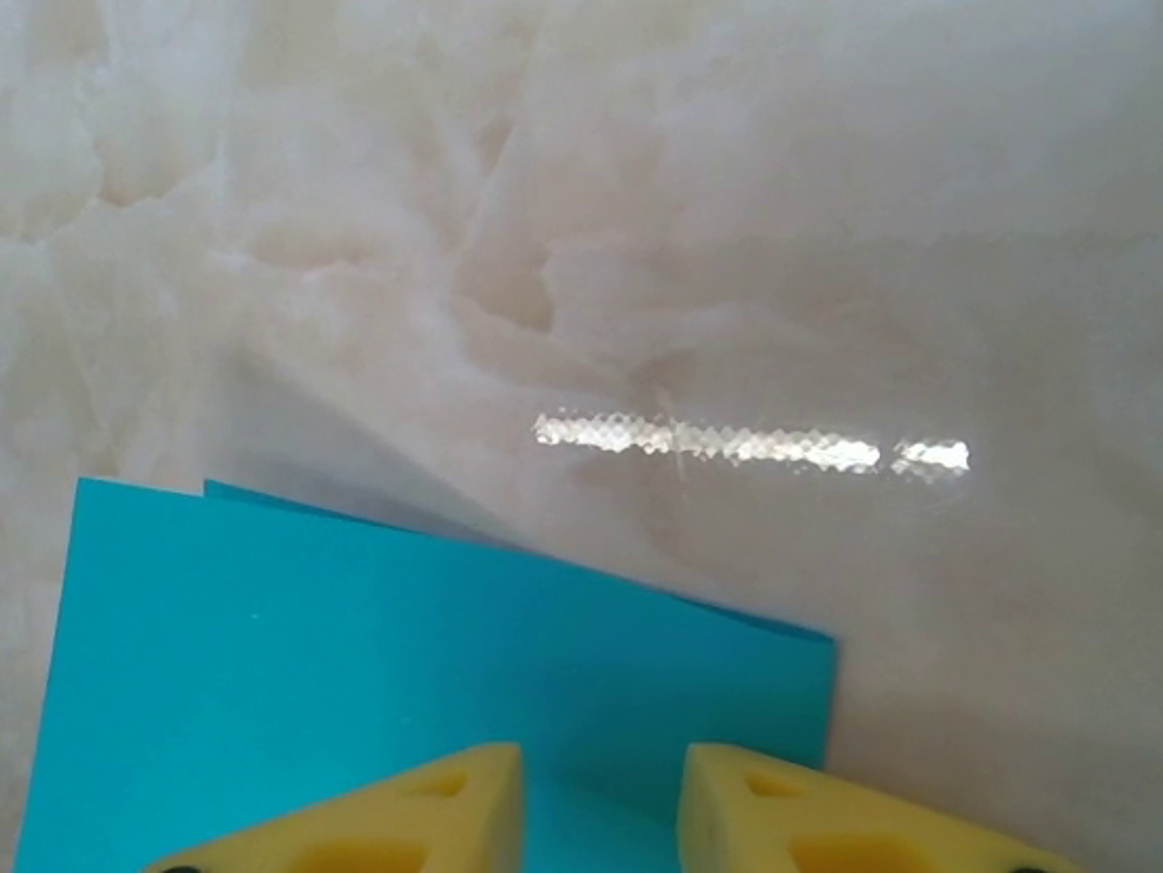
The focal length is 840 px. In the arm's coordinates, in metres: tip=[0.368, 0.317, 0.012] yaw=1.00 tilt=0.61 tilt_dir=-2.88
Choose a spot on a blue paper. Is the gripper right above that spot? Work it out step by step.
Blue paper: pixel (259, 660)
Spot straight below the gripper: (611, 781)
Gap right in the picture ≈ -0.050 m
Gap up in the picture ≈ 0.008 m
Picture right, in the arm's axes = (cos(yaw), sin(yaw)) = (cos(1.00), sin(1.00)) = (0.540, 0.841)
Picture up, in the arm's axes = (-sin(yaw), cos(yaw)) = (-0.841, 0.540)
Move = gap right × picture right + gap up × picture up = -0.050 × (0.540, 0.841) + 0.008 × (-0.841, 0.540) = (-0.034, -0.038) m
Goal = tip + move = (0.368, 0.317) + (-0.034, -0.038) = (0.334, 0.279) m
Distance to move = √((-0.034)² + (-0.038)²) = 0.051 m
Lined up (within 0.02 m)? 0.051 ≥ 0.02, so no
